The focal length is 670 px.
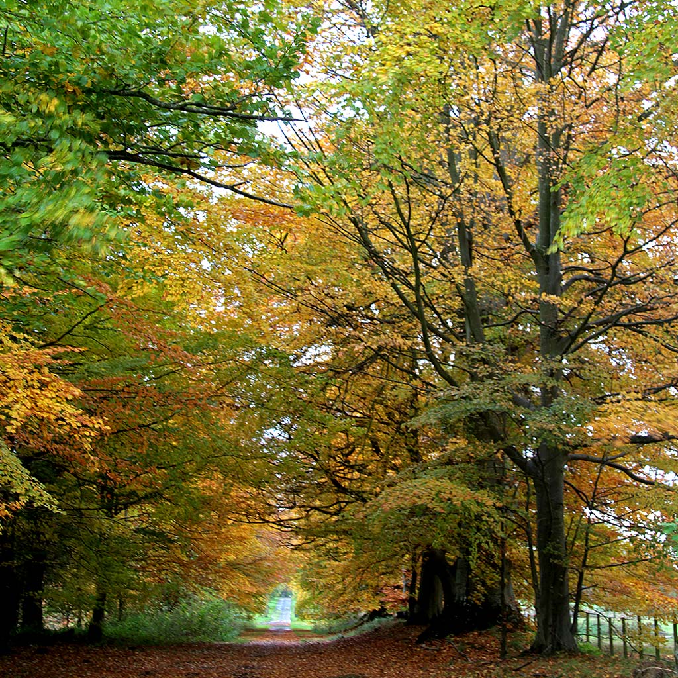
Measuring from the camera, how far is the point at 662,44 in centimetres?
825

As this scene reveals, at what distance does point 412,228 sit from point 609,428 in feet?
21.0

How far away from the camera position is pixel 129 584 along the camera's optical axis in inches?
553

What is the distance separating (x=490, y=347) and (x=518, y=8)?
498cm

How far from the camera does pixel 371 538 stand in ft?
44.1

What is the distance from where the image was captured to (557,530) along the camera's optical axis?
11.2 m

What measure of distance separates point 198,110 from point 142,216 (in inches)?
49.6

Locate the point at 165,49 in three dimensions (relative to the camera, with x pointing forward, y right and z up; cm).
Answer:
(512, -132, 220)

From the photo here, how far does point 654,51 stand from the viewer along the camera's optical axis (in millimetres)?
7973

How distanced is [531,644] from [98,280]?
9897 mm

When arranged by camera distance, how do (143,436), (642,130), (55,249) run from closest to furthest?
(55,249) < (642,130) < (143,436)

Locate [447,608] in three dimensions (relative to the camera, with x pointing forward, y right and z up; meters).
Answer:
(16.75, 2.69, -6.70)

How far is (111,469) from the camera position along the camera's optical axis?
35.6 feet

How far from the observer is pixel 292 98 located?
29.2 ft

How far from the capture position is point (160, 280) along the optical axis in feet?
29.7

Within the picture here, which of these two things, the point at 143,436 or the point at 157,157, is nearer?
the point at 157,157

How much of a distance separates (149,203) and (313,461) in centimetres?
1003

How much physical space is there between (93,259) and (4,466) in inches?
110

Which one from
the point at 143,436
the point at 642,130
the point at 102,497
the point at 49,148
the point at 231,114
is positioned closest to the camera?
the point at 49,148

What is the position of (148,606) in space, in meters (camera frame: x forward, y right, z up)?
(19.03, -5.37, -7.54)

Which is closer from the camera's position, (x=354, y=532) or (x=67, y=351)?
(x=67, y=351)

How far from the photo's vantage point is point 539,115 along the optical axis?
38.6 feet

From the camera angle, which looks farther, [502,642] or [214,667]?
[214,667]
